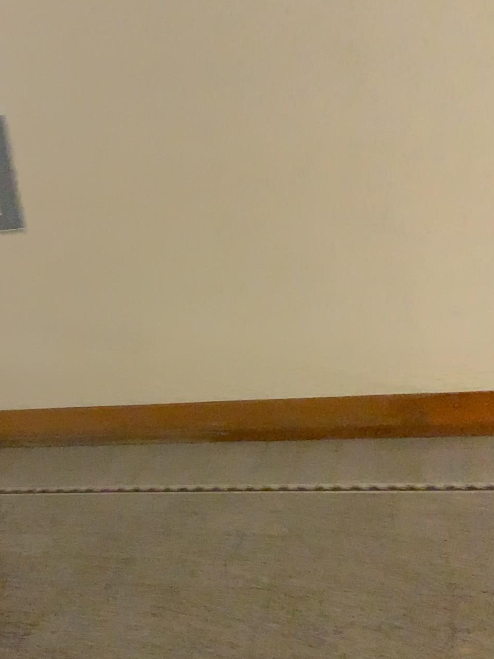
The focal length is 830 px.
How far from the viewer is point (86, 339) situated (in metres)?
4.57

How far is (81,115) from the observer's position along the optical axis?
14.0ft

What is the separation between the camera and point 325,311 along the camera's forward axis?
4.22 m

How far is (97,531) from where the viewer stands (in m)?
3.55

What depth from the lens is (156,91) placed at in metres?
4.13

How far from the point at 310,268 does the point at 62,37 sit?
5.58ft

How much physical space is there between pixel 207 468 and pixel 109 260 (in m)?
1.22

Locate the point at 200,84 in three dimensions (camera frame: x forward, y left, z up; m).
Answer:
(4.08, 0.23, 1.19)

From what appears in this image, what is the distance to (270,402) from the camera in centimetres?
440

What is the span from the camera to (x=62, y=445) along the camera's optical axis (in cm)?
463

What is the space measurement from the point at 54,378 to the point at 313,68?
217 cm

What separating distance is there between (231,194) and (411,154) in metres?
0.89

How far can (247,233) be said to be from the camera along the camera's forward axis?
13.8ft

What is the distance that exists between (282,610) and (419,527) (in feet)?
2.46

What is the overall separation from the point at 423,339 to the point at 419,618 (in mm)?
1718

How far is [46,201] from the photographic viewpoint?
4.42 m

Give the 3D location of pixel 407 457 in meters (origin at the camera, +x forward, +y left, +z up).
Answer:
(4.00, -0.76, -0.61)

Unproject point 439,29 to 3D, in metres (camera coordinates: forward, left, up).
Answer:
(3.77, -0.84, 1.32)
